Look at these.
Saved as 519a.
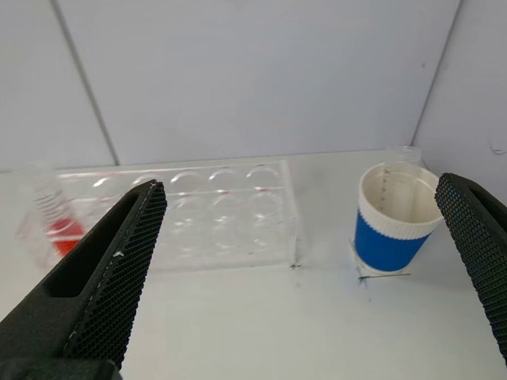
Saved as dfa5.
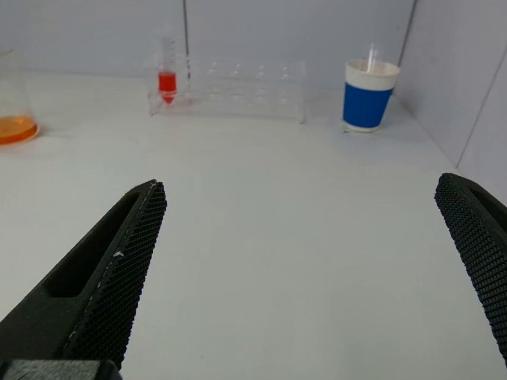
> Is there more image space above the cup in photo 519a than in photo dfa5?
Yes.
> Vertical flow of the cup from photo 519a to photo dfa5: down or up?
Up.
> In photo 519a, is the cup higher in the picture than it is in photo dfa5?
No.
